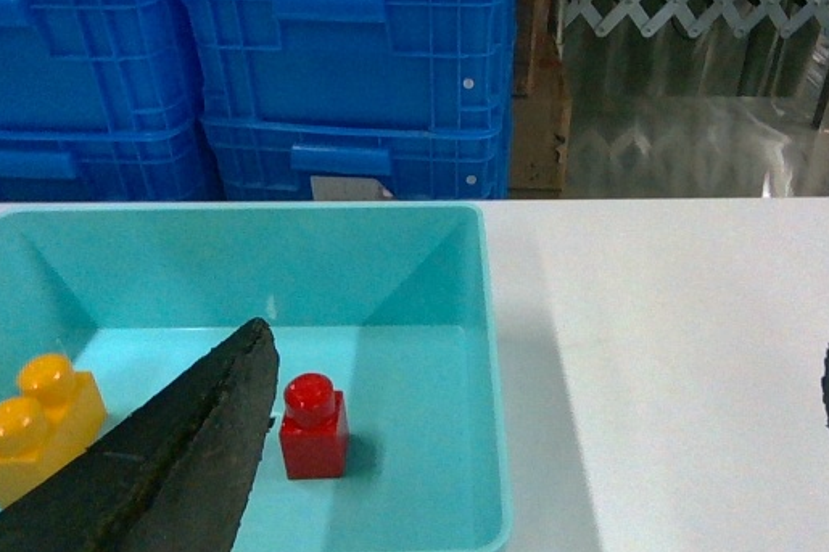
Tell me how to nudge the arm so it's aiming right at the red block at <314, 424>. left: 8.7 centimeters, then down: 20.8 centimeters
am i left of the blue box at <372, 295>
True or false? false
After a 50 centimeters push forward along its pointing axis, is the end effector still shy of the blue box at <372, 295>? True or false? false
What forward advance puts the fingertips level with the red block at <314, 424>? 15.5 centimeters
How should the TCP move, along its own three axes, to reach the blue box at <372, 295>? left: 7.4 centimeters, then down: 22.1 centimeters, then forward: 27.7 centimeters
